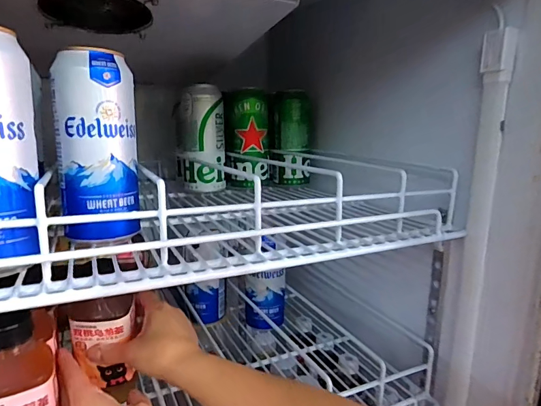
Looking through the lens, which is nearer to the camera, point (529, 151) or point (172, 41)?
point (529, 151)

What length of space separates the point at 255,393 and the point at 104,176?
227 mm

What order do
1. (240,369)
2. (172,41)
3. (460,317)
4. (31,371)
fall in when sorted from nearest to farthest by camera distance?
(31,371) → (240,369) → (460,317) → (172,41)

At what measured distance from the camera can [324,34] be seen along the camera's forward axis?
64.8 centimetres

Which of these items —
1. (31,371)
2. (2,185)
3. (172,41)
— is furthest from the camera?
(172,41)

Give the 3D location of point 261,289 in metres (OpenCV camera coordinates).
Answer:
(-0.015, 0.140, 0.608)

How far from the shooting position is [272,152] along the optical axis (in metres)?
0.65

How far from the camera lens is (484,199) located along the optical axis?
402mm

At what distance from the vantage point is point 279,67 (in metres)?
0.75

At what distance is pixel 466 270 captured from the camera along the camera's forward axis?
0.43 meters

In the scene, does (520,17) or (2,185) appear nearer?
(2,185)

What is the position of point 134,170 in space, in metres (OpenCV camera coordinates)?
(-0.124, -0.029, 0.344)

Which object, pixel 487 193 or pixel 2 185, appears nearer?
pixel 2 185

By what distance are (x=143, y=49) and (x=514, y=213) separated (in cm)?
60.1

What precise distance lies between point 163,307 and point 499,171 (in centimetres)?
38.1

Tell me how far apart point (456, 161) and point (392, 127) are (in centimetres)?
14.4

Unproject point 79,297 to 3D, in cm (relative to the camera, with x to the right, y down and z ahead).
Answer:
(-12.8, 6.3, 25.3)

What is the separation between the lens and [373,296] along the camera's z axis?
59.7 centimetres

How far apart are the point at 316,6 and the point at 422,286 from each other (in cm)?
48.7

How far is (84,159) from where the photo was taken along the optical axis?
31.5 centimetres

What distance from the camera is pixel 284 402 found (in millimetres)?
314

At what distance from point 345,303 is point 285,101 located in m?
0.36

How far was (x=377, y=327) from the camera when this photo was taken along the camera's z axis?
0.58m
